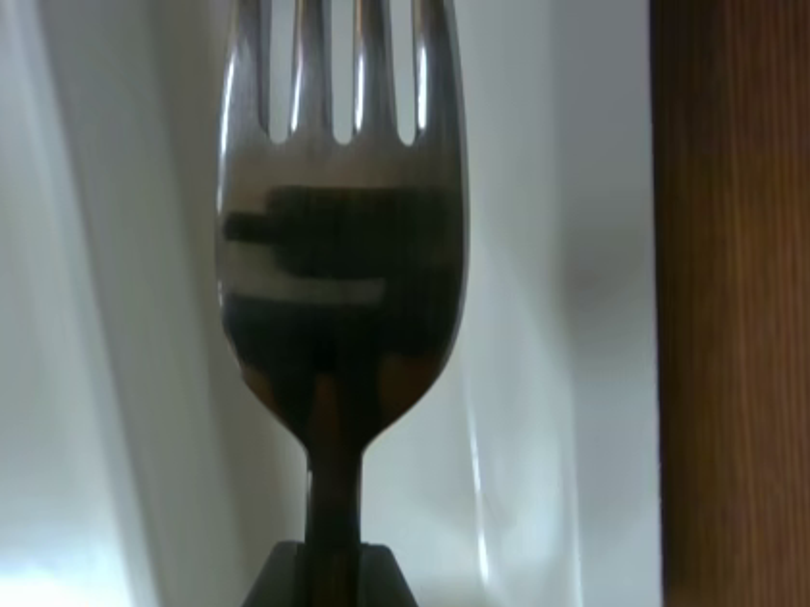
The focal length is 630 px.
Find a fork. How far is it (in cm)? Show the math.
Location: (342, 234)
Edge pixels: (232, 345), (450, 345)
Apparent span = 450 − 232 = 218 px
True span ≈ 3.0 cm
Distance from the camera = focal length × true span ÷ apparent span = 630 × 3.0 ÷ 218 = 8.7 cm
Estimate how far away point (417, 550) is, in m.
0.197
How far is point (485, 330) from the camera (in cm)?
18.0
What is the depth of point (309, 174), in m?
0.082
